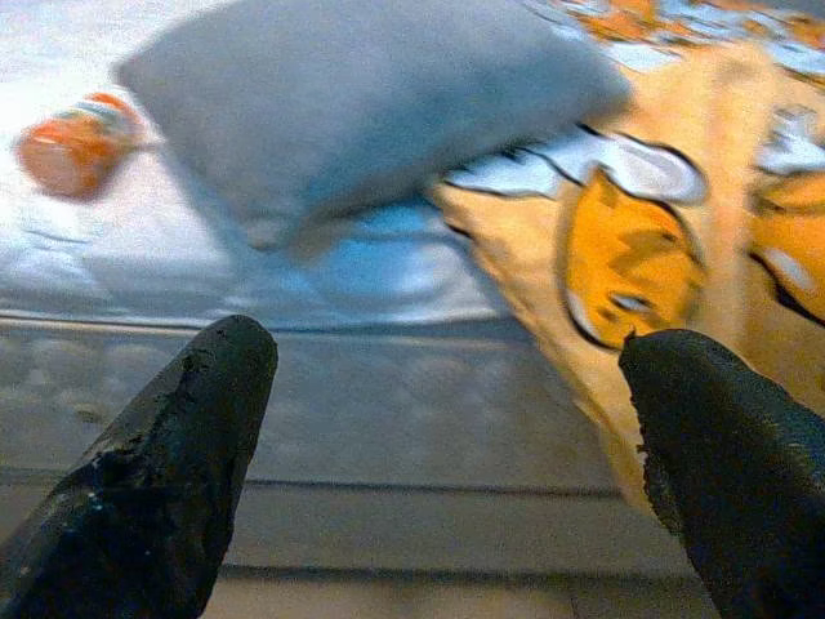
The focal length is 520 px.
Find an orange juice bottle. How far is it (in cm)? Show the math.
Position in the image: (70, 151)
Endpoints: (63, 111), (101, 179)
Apparent size = √((101 - 63)² + (179 - 111)²) = 78 px
Real size ≈ 6.3 cm
Depth = focal length · real size / apparent size = 520 · 6.3 / 78 = 42.0 cm
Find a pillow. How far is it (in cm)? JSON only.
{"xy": [313, 108], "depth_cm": 32.9}
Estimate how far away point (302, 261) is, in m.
0.42
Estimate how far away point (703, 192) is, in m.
0.39
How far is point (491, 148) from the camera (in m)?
0.44
